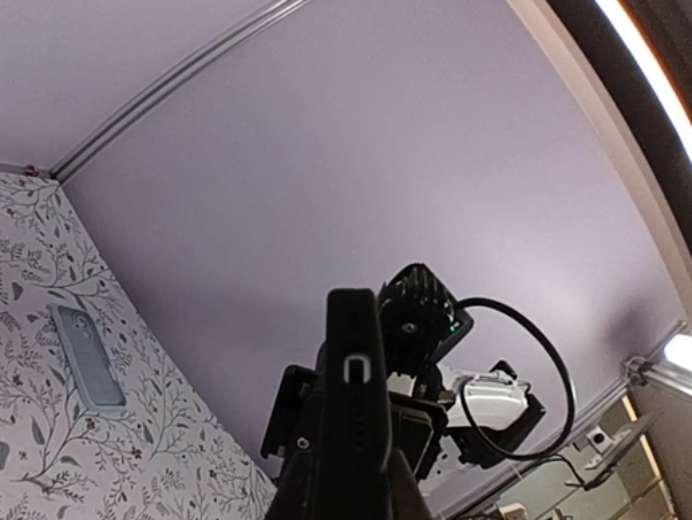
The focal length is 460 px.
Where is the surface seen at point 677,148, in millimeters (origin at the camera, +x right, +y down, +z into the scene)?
(1916, -618, 2097)

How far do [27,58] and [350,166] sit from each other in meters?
0.550

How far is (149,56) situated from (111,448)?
1.921 feet

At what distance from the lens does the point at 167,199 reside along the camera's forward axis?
781mm

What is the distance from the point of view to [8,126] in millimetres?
518

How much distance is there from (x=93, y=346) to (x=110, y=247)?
28.5cm

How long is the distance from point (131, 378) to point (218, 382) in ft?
0.741

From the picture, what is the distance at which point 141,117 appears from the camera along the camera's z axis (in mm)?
765

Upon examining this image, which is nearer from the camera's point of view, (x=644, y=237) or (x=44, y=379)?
(x=44, y=379)

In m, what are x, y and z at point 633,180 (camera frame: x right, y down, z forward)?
(1.657, -0.439, 2.244)

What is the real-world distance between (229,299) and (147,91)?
40.9 cm

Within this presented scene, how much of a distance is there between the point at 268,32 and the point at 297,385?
72.5 cm

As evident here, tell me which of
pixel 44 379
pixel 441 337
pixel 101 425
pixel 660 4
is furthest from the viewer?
pixel 660 4

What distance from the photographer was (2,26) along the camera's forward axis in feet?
1.152

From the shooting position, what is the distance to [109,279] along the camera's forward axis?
708 mm

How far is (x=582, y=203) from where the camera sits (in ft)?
2.715

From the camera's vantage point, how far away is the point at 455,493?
2.804 ft

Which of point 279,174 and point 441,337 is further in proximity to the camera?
point 279,174

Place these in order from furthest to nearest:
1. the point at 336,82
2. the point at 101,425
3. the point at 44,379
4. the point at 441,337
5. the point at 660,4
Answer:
the point at 660,4
the point at 336,82
the point at 101,425
the point at 44,379
the point at 441,337

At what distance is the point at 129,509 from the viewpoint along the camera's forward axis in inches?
16.27

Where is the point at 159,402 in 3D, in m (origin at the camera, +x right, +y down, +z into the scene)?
(-0.277, 0.216, 0.624)

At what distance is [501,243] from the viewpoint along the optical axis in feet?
2.704

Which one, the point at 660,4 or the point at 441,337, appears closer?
the point at 441,337
